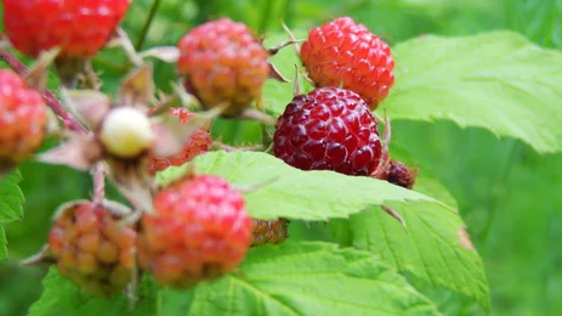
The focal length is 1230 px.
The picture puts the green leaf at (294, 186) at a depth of 14.0 centimeters.
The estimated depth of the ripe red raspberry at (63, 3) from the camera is 13.1 centimeters.
